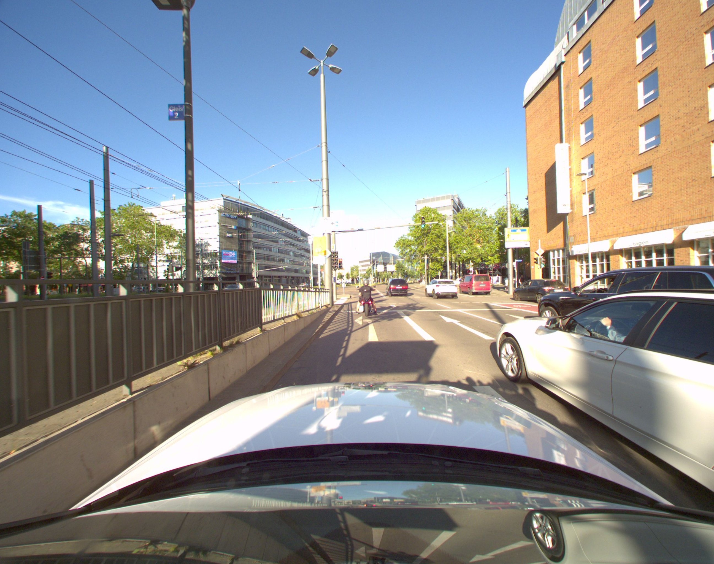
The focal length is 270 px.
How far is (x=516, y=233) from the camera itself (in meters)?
24.5

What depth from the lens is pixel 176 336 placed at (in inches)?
114

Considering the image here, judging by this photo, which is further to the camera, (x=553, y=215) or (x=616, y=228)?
(x=553, y=215)

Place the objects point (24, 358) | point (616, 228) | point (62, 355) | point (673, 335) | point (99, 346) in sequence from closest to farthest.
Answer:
point (24, 358) → point (62, 355) → point (99, 346) → point (673, 335) → point (616, 228)

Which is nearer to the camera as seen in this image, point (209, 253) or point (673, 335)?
point (673, 335)

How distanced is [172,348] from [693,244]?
22950mm

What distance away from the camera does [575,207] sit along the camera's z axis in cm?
2193

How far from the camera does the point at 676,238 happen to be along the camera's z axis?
1490 centimetres

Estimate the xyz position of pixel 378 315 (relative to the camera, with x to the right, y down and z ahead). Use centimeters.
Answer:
(69, 147, 1136)

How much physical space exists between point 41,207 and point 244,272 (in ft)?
150

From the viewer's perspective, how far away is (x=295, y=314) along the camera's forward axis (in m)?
7.73

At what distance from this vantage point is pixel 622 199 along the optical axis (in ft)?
59.0

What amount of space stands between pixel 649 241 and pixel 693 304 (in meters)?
20.5

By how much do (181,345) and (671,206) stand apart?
2350cm

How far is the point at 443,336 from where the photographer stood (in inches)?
279

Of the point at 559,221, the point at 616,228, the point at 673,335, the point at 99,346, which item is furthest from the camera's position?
the point at 559,221

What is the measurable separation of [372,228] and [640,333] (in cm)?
1915

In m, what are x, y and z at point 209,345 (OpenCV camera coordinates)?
(-1.94, 0.82, 3.40)

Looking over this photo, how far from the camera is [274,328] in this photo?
5.53 metres

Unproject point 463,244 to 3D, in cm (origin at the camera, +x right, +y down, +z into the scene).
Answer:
(2481, -856, 6526)

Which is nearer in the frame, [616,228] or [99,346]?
[99,346]

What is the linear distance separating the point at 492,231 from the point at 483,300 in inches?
2162

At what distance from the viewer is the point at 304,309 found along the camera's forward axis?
8.74 meters
